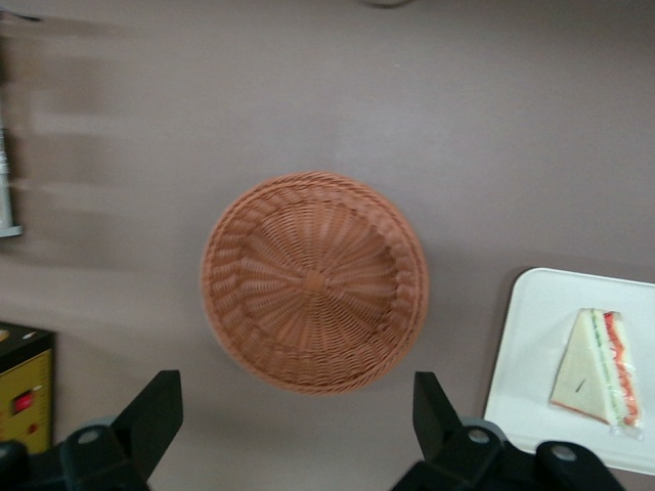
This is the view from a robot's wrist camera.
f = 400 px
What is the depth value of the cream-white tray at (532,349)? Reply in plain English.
The range from the camera to the cream-white tray at (532,349) is 542 mm.
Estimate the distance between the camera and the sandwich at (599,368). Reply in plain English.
The depth of the sandwich at (599,368) is 482 mm.
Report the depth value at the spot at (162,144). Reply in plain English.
The spot at (162,144) is at a depth of 553 mm.
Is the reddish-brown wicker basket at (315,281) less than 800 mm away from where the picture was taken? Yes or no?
Yes.
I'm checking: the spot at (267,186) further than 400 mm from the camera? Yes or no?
Yes.
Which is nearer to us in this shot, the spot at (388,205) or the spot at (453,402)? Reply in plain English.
In this photo, of the spot at (388,205) and the spot at (453,402), the one closer to the camera is the spot at (388,205).
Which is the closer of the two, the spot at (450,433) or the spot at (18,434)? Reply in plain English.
Of the spot at (450,433) and the spot at (18,434), nearest the camera position is the spot at (450,433).
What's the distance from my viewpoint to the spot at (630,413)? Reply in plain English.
From the lens, the spot at (630,413) is about 447 mm away.
